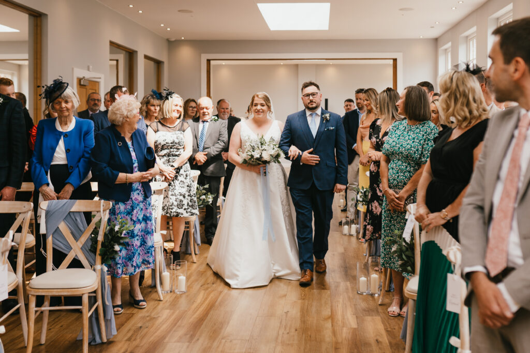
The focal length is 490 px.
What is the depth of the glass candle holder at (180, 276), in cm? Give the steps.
Endpoints: (180, 260), (180, 293)
Physical size ≈ 29.9 cm
Size in pixels = 293 - 260 = 33 px
Distance from the camera = focal length × physical size / size in pixels = 490 × 29.9 / 33 = 444.0 cm
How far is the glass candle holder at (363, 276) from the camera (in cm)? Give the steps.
Endpoints: (362, 262), (362, 294)
Physical size ≈ 28.3 cm
Size in pixels = 294 - 262 = 32 px
Distance from the camera = focal length × physical size / size in pixels = 490 × 28.3 / 32 = 433.3 cm
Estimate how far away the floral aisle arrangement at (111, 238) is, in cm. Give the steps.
Endpoints: (120, 217), (102, 263)
Physical size ≈ 34.6 cm
Size in pixels = √((120 - 102)² + (263 - 217)²) = 49 px
Distance from the camera = focal length × physical size / size in pixels = 490 × 34.6 / 49 = 346.0 cm
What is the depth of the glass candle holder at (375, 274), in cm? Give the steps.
Endpoints: (374, 256), (374, 295)
Physical size ≈ 34.4 cm
Size in pixels = 295 - 256 = 39 px
Distance from the camera = focal length × physical size / size in pixels = 490 × 34.4 / 39 = 432.2 cm
